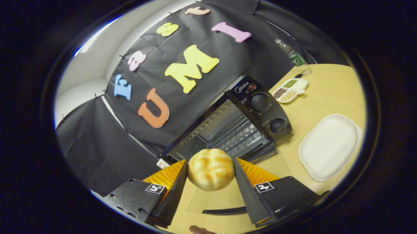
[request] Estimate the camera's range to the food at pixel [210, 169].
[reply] 0.117 meters
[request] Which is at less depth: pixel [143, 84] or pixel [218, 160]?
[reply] Pixel [218, 160]
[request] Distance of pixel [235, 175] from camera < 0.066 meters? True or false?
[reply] False
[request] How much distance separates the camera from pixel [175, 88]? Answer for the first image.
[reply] 0.735 meters
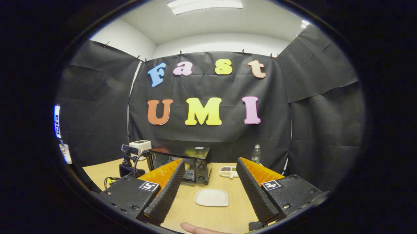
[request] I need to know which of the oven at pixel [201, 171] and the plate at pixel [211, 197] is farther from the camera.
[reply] The oven
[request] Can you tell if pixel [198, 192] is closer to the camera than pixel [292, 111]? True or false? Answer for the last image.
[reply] True
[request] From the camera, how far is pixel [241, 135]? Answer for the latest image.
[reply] 0.932 meters
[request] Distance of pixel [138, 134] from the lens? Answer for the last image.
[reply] 1.027 meters
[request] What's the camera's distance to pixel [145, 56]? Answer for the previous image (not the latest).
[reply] 0.671 meters
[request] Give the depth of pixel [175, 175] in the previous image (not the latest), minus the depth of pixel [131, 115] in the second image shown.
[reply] -0.927 meters
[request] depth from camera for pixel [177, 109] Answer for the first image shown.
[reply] 0.776 meters
